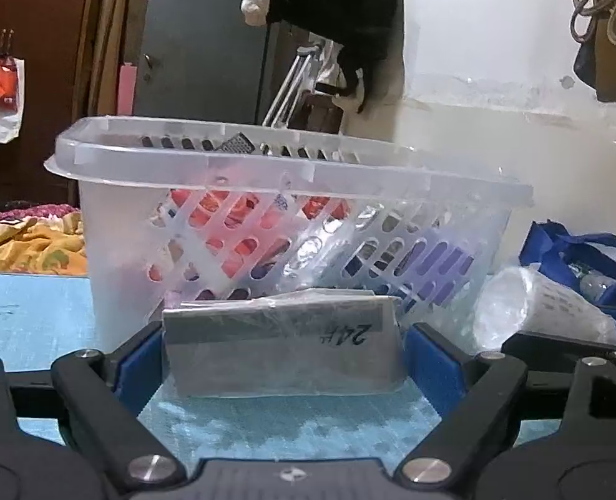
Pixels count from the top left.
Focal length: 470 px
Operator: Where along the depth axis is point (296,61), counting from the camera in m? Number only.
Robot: 1.98
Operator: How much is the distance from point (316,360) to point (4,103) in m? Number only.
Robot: 2.42
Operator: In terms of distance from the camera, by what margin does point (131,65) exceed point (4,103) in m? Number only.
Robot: 0.59
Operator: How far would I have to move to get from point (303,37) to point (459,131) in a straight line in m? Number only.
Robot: 1.48
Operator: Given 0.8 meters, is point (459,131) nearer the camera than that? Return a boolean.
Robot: false
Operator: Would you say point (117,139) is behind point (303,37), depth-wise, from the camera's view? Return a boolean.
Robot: false
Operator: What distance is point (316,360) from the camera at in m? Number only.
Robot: 0.14
